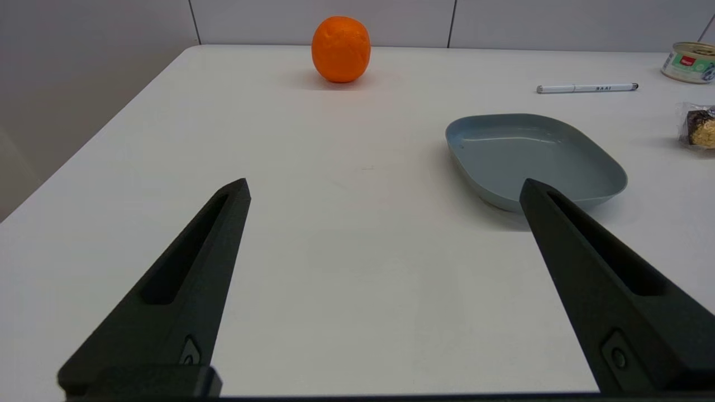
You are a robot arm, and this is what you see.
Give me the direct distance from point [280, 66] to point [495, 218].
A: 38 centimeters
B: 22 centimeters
A

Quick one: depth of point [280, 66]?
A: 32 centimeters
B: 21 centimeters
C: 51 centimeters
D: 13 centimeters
C

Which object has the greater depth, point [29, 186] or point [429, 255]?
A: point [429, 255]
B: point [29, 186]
B

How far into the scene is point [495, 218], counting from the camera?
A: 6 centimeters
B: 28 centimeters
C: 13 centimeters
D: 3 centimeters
B

